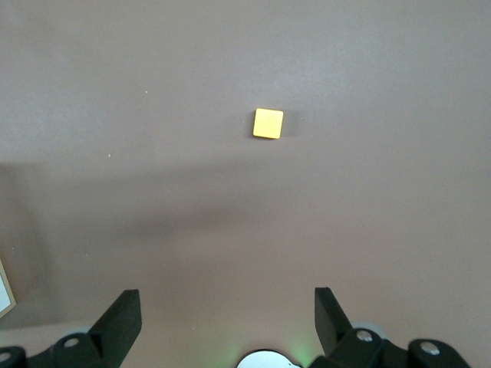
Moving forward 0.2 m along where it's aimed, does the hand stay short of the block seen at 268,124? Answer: Yes
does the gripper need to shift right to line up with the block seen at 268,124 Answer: Yes
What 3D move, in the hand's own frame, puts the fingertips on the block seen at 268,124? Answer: Right by 0.055 m / up by 0.127 m / forward by 0.416 m
